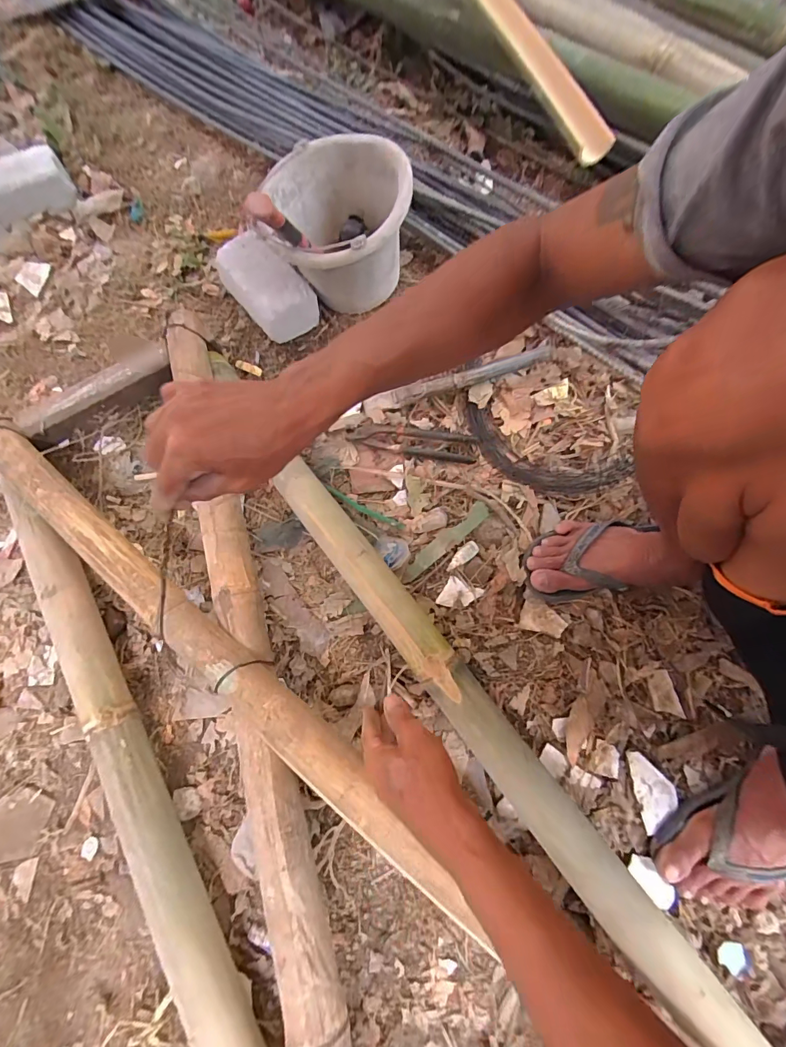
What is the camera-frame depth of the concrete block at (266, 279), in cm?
74.8
